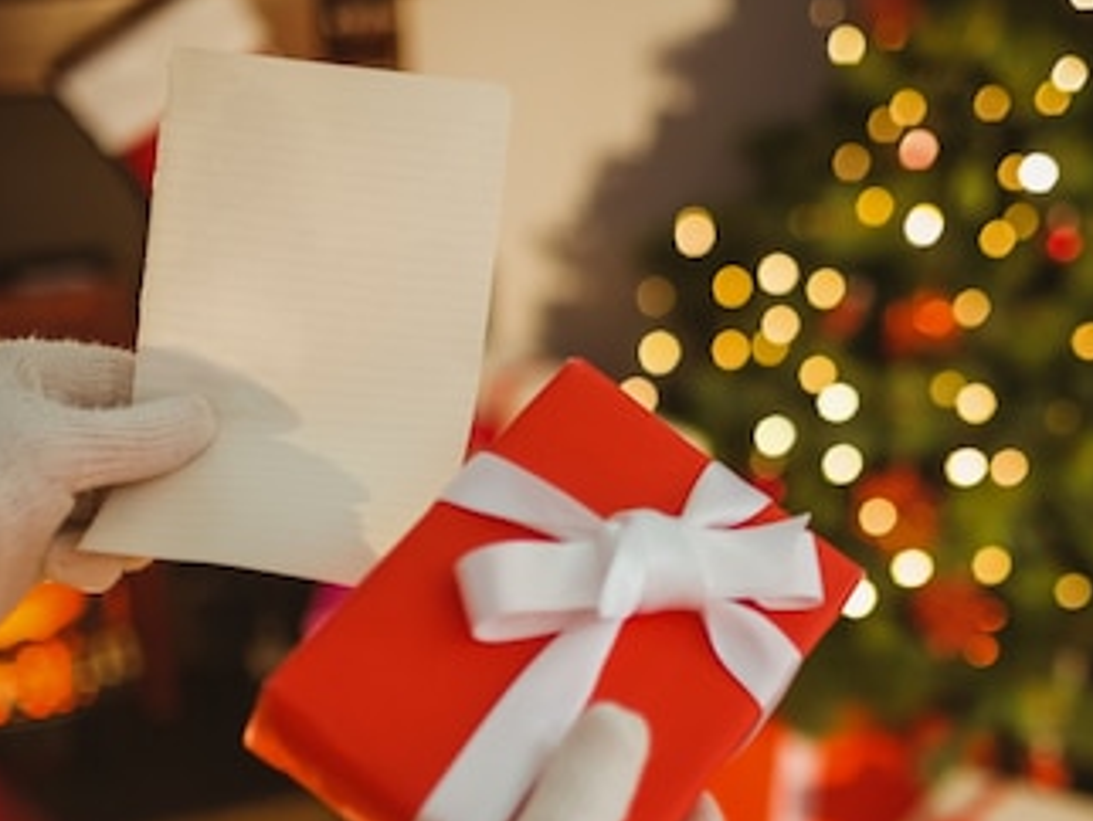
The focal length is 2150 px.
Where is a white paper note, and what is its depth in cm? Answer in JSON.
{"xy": [313, 310], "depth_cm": 83.4}
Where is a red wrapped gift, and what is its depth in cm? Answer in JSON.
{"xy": [551, 636], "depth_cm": 81.5}
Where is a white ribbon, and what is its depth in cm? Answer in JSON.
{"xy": [588, 625], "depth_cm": 80.7}
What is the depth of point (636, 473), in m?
0.871
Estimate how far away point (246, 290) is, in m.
0.841
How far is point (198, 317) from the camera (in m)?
0.842
